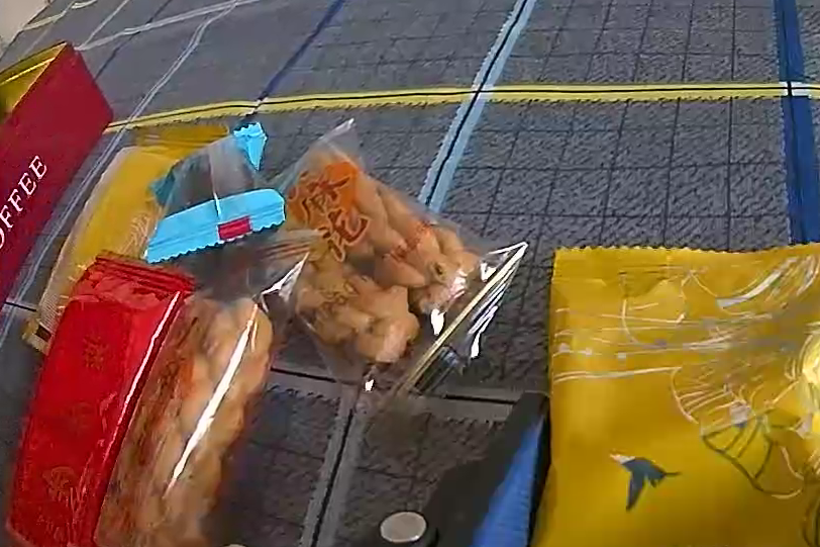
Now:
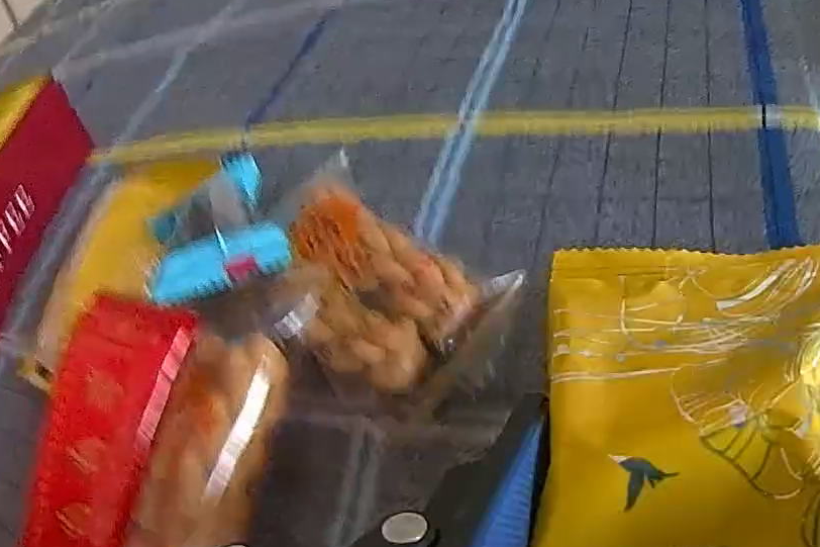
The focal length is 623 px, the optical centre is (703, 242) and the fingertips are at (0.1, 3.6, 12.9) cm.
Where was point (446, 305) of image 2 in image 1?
[440, 274]
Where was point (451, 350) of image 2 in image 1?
[442, 321]
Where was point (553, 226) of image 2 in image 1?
[562, 197]
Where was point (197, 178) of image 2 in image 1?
[201, 143]
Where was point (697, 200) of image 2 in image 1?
[715, 169]
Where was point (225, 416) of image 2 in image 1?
[206, 381]
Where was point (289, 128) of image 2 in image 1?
[303, 99]
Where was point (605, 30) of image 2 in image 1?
[628, 5]
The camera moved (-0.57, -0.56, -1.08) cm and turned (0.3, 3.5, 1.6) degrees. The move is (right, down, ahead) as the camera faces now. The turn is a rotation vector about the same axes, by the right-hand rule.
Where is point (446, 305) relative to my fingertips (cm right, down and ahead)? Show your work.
Match in image 1: (440, 274)
Lens distortion: significant, but it mostly cancels in the depth
Without the rotation = (440, 274) rotated by (-0.3, -3.5, -1.6) degrees = (395, 286)
Disparity in x = 395 - 446 = -51 px
Pixels from centre = 395 - 703 = -308 px
Depth = (focal length * move right - pixels from centre * move ahead) / disparity = (623 * (-0.57) - (-308) * (-1.08)) / (-51) = (-355.11 - 332.64) / (-51) = -687.75 / (-51) = 13.5 cm
Right of the camera ~ -5.9 cm
Down from the camera ~ 1.5 cm
From the fingertips = (right, down, depth) - fingertips = (-5.9, 1.5, 13.5) - (0.1, 3.6, 12.9) = (-6.0, -2.1, 0.6) cm
Between the fingers? no
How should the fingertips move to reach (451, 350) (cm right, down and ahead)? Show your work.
Match in image 1: (442, 321)
Lens distortion: significant, but it mostly cancels in the depth
Without the rotation = (442, 321) rotated by (-0.3, -3.5, -1.6) degrees = (398, 335)
Disparity in x = 398 - 451 = -53 px
Pixels from centre = 398 - 703 = -305 px
Depth = (focal length * move right - pixels from centre * move ahead) / disparity = (623 * (-0.57) - (-305) * (-1.08)) / (-53) = (-355.11 - 329.4) / (-53) = -684.51 / (-53) = 12.9 cm
Right of the camera ~ -5.6 cm
Down from the camera ~ 2.4 cm
From the fingertips = (right, down, depth) - fingertips = (-5.6, 2.4, 12.9) - (0.1, 3.6, 12.9) = (-5.7, -1.2, 0.0) cm
Between the fingers? no
